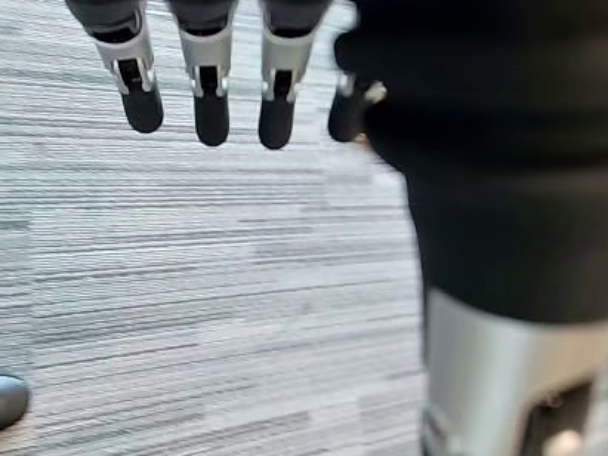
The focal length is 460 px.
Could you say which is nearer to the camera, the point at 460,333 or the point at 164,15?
the point at 460,333

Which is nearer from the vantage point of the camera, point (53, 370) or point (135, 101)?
point (135, 101)

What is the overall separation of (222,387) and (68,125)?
412mm

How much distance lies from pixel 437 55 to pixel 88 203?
0.62 metres

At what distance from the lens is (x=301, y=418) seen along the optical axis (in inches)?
27.34

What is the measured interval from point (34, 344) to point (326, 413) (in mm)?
418

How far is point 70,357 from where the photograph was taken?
563 mm

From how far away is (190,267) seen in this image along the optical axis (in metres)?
0.65

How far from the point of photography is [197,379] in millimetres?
632

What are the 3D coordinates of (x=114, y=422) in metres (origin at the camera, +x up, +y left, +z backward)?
(-0.243, 0.237, -0.578)

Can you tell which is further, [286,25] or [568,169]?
[286,25]

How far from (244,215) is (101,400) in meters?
0.31

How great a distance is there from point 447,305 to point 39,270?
1.974ft

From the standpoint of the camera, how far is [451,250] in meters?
0.07

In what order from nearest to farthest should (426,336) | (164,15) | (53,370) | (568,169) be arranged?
1. (568,169)
2. (426,336)
3. (53,370)
4. (164,15)

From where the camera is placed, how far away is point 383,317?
2.594 ft

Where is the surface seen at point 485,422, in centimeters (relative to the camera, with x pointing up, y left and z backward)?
(-2.9, -2.7, -7.2)

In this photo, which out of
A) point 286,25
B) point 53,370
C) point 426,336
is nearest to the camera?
point 426,336

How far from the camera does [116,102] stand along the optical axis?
0.63 meters

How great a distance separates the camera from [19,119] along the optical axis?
1.880ft

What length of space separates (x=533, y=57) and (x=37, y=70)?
0.69 metres

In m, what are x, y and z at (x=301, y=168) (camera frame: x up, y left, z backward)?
(0.098, 0.006, -0.755)

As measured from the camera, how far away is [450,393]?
0.248ft
